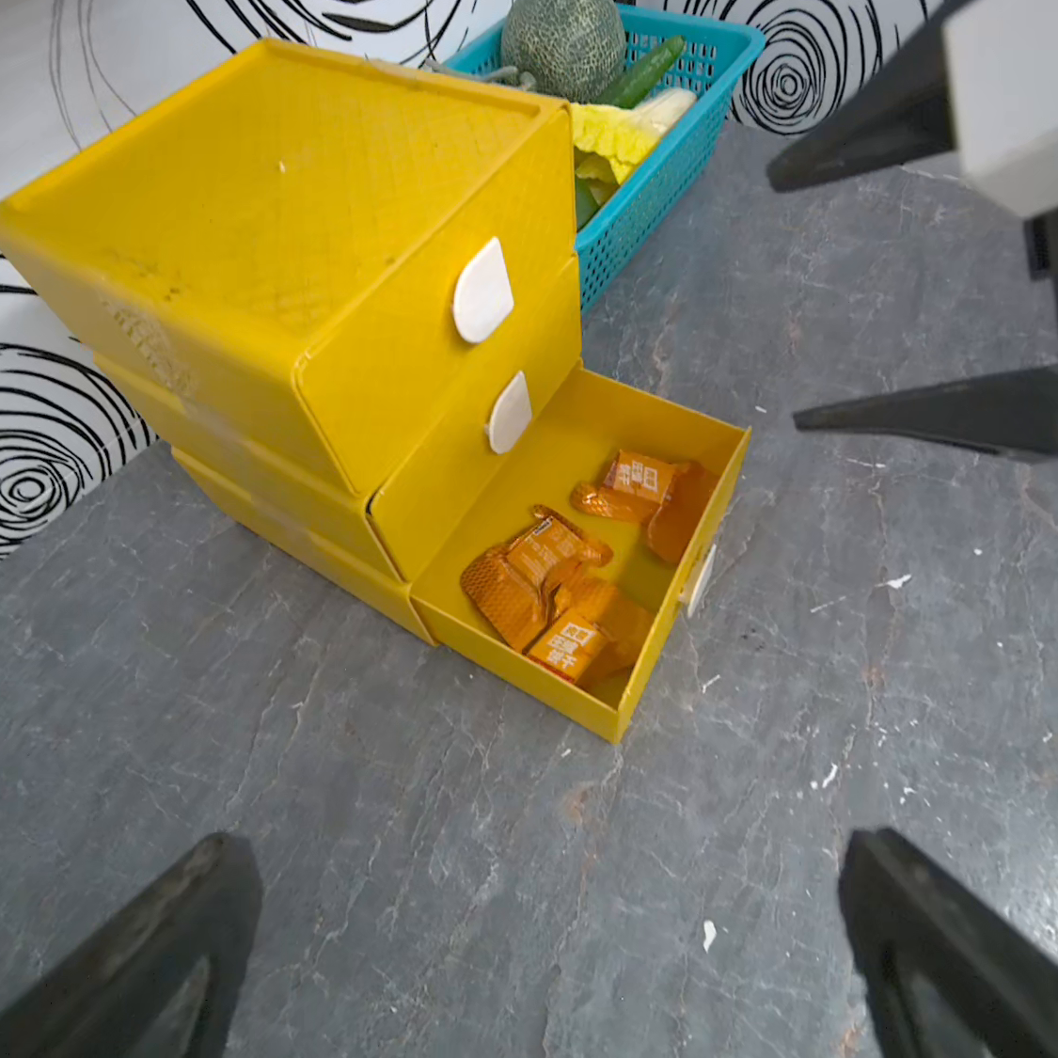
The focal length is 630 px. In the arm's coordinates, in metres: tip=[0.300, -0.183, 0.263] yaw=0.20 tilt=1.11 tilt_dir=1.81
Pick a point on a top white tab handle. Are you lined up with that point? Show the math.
Top white tab handle: at (486, 295)
Where the gripper would land if lowered vertically: (589, 953)
Error right in the image ≈ -0.029 m
Error up in the image ≈ 0.217 m
Image right, in the arm's axes = (cos(yaw), sin(yaw)) = (cos(0.20), sin(0.20)) = (0.980, 0.199)
Image up, in the arm's axes = (-sin(yaw), cos(yaw)) = (-0.199, 0.980)
Move = error right * image right + error up * image up = -0.029 * (0.980, 0.199) + 0.217 * (-0.199, 0.980) = (-0.072, 0.207) m
Target = tip + move = (0.300, -0.183) + (-0.072, 0.207) = (0.228, 0.024) m
Distance to move = sqrt((-0.072)^2 + 0.207^2) = 0.219 m
Lined up (within 0.02 m)? 0.219 >= 0.02, so no
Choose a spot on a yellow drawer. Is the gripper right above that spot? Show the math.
Yellow drawer: at (247, 248)
Where the gripper would land if lowered vertically: (589, 953)
Error right in the image ≈ -0.124 m
Error up in the image ≈ 0.216 m
Image right, in the arm's axes = (cos(yaw), sin(yaw)) = (cos(0.20), sin(0.20)) = (0.980, 0.199)
Image up, in the arm's axes = (-sin(yaw), cos(yaw)) = (-0.199, 0.980)
Move = error right * image right + error up * image up = -0.124 * (0.980, 0.199) + 0.216 * (-0.199, 0.980) = (-0.165, 0.187) m
Target = tip + move = (0.300, -0.183) + (-0.165, 0.187) = (0.135, 0.004) m
Distance to move = sqrt((-0.165)^2 + 0.187^2) = 0.249 m
Lined up (within 0.02 m)? 0.249 >= 0.02, so no
